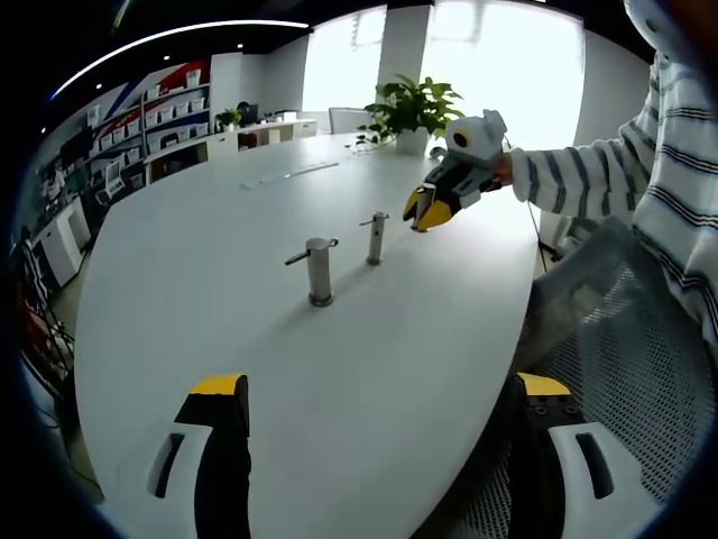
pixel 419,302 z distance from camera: 24.5 centimetres
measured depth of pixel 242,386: 8.7 centimetres
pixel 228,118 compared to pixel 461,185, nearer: pixel 461,185
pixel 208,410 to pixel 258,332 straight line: 13.7 centimetres
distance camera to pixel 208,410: 6.2 centimetres
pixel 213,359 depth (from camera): 16.2 centimetres
